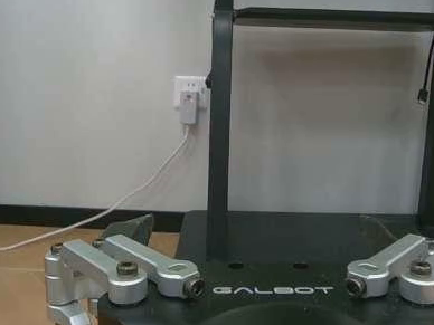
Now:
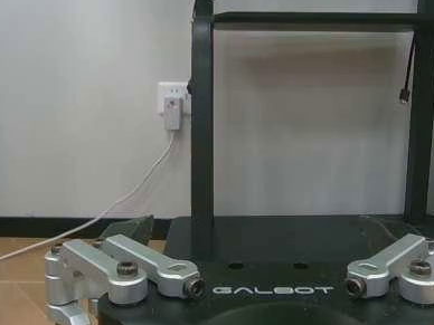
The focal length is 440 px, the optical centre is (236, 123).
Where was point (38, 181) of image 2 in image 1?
[53, 171]
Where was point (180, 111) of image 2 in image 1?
[196, 105]
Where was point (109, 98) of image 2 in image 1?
[125, 90]
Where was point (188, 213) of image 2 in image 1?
[204, 207]
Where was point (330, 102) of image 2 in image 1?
[346, 100]
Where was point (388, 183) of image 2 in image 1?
[402, 183]
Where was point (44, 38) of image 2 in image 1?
[63, 29]
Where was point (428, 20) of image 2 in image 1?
out of view
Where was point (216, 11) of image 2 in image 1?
[237, 6]
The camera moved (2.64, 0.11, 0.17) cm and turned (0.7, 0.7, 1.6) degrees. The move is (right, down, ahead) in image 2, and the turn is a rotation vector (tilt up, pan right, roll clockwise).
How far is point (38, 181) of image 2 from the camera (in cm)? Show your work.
Match in image 1: (53, 171)
Lens distortion: small
Without the rotation = (53, 171) rotated by (-0.7, -0.7, -1.6) degrees = (48, 182)
Shift in x = 48 - 38 = 10 px
Pixels from centre = 48 - 236 = -188 px
Depth = (focal length * move right - pixels from centre * move ahead) / shift = (440 * 2.64 - (-188) * 0.17) / 10 = (1161.6 - (-31.96)) / 10 = 1193.56 / 10 = 119.4 cm
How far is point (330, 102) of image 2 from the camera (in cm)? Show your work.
Match in image 1: (346, 100)
Lens distortion: small
Without the rotation = (346, 100) rotated by (-0.7, -0.7, -1.6) degrees = (340, 102)
Shift in x = 340 - 330 = 10 px
Pixels from centre = 340 - 236 = 104 px
Depth = (focal length * move right - pixels from centre * move ahead) / shift = (440 * 2.64 - 104 * 0.17) / 10 = (1161.6 - 17.68) / 10 = 1143.92 / 10 = 114.4 cm
